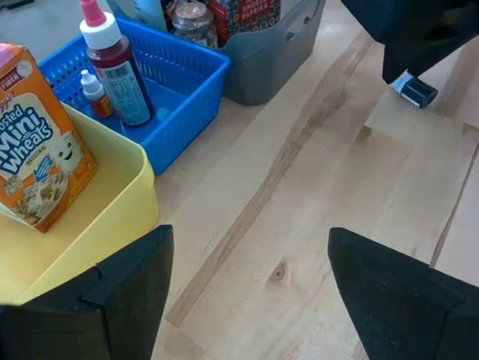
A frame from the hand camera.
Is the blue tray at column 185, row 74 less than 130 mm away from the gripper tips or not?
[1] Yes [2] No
2

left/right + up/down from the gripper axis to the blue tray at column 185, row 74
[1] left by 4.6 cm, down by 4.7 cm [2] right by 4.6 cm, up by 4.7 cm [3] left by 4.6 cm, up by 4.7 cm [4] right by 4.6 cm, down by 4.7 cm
3

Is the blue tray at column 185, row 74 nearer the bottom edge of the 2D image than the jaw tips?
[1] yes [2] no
2

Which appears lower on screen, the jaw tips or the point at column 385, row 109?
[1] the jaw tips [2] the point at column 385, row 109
1

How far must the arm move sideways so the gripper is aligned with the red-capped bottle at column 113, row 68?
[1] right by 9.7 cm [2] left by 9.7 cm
2

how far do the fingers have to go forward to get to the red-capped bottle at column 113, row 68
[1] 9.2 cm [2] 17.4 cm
2

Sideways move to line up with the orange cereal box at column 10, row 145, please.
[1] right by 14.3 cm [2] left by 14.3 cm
2

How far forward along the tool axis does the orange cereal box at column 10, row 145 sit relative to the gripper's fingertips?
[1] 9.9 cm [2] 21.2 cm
1

